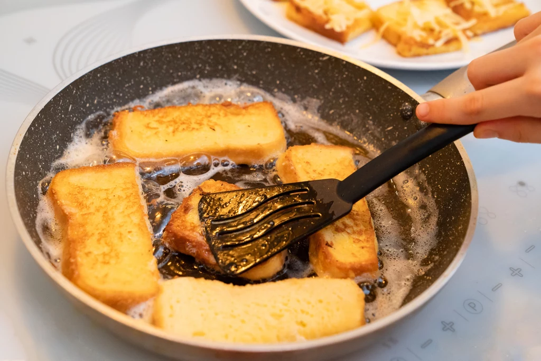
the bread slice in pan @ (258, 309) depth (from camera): 0.347 metres
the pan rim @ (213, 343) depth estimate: 0.298 metres
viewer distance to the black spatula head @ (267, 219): 0.380 metres
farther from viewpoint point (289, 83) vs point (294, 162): Point (289, 83)
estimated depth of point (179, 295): 0.351 metres
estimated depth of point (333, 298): 0.354 metres
